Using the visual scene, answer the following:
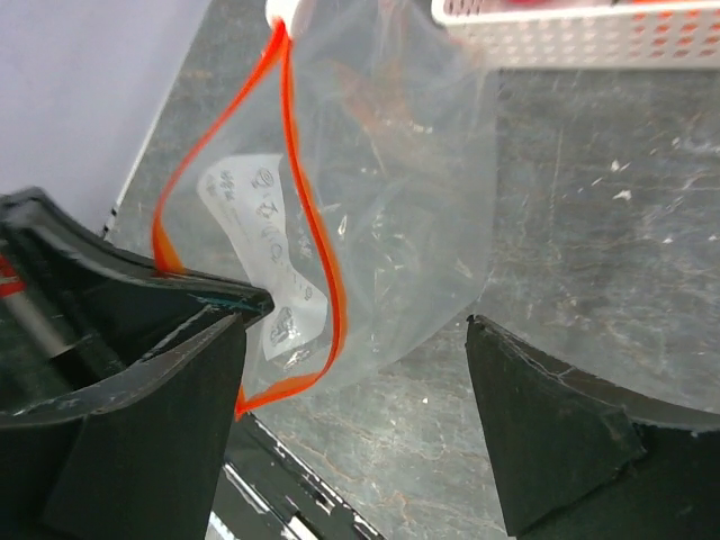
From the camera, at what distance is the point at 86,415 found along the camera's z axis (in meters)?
0.066

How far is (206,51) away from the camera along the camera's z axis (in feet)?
2.018

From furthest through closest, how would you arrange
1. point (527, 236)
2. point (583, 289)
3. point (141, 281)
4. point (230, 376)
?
point (527, 236), point (583, 289), point (141, 281), point (230, 376)

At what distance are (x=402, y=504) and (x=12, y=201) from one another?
35.9cm

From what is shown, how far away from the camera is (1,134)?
22.70 inches

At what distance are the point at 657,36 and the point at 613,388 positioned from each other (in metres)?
0.325

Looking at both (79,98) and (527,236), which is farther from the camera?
(79,98)

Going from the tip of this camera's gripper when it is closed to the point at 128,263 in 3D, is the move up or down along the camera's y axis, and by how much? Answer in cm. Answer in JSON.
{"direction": "up", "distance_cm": 2.0}

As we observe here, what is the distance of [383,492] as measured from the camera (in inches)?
15.44

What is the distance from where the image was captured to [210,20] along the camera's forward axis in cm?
62.0

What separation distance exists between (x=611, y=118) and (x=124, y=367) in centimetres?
38.2

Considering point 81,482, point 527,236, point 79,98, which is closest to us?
point 81,482

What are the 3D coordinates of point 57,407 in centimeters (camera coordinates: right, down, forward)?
(-5.1, 2.3, 7.4)

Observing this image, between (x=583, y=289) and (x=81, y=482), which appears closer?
(x=81, y=482)

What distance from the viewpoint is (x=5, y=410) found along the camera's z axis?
0.162 m

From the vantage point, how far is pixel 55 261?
16.5 centimetres

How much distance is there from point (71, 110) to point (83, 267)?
59.6 centimetres

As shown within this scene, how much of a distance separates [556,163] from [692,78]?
0.109 meters

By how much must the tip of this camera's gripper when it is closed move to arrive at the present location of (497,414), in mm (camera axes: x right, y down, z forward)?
(38, 21, -34)

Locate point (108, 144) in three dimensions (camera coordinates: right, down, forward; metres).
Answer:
(-0.394, -0.199, 0.683)

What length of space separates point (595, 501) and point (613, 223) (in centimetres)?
32.1

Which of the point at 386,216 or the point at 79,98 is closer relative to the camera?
the point at 386,216

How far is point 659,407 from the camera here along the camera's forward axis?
0.073 metres

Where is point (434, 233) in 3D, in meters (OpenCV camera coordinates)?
(0.069, -0.035, 0.406)

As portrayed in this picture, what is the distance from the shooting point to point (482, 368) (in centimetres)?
12.9

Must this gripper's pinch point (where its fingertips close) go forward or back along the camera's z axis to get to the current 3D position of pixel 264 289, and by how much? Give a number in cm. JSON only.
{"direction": "forward", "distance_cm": 8.6}

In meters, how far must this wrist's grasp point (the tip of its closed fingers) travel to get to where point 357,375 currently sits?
0.286
